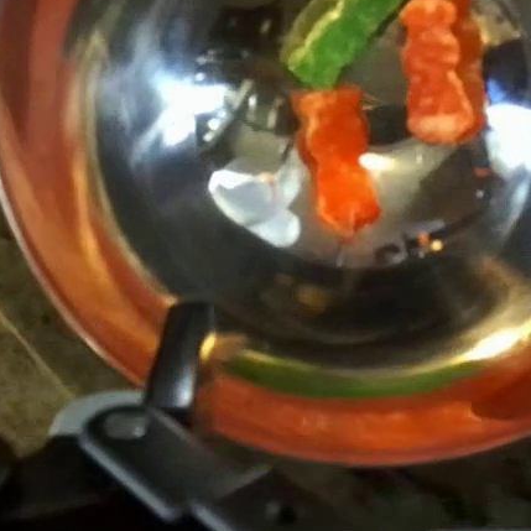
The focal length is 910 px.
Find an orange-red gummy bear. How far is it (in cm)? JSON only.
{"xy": [336, 164], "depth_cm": 19.4}
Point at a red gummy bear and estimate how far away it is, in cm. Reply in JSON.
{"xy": [444, 61], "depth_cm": 18.6}
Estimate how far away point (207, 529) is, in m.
0.089
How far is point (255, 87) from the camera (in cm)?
19.3
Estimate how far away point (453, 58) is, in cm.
18.5
